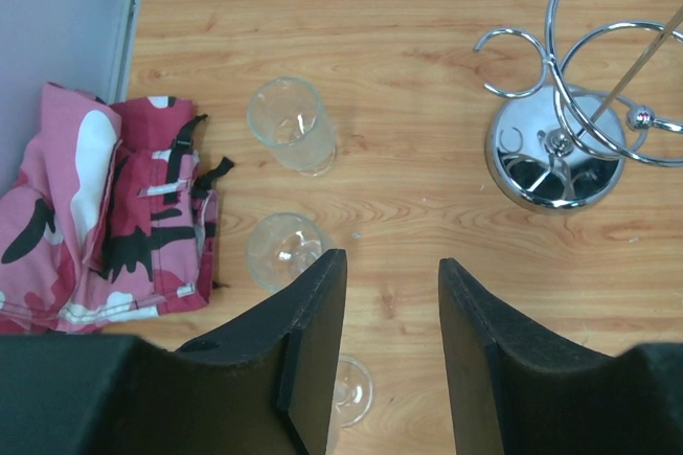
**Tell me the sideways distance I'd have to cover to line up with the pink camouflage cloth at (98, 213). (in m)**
0.289m to the left.

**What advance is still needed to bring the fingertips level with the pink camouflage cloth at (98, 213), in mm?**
189mm.

